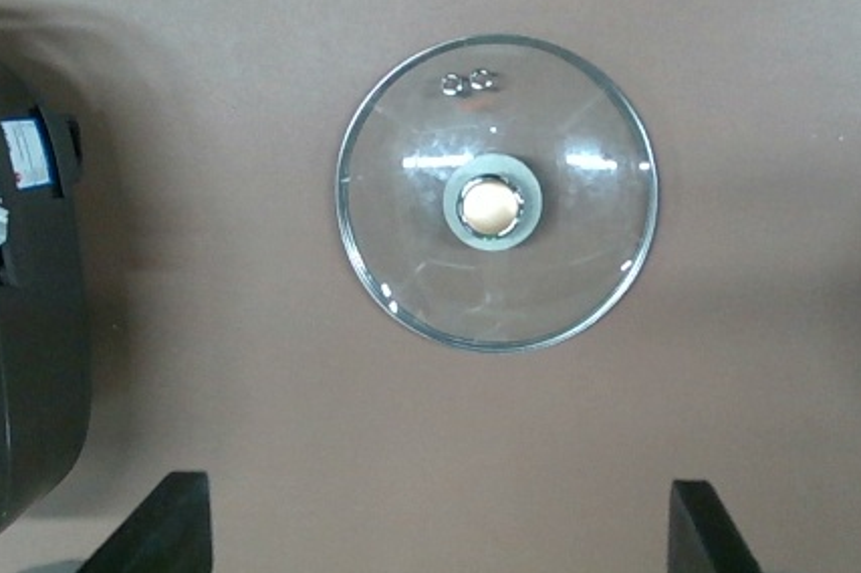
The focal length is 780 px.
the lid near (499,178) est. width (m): 0.239
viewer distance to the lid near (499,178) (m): 0.538
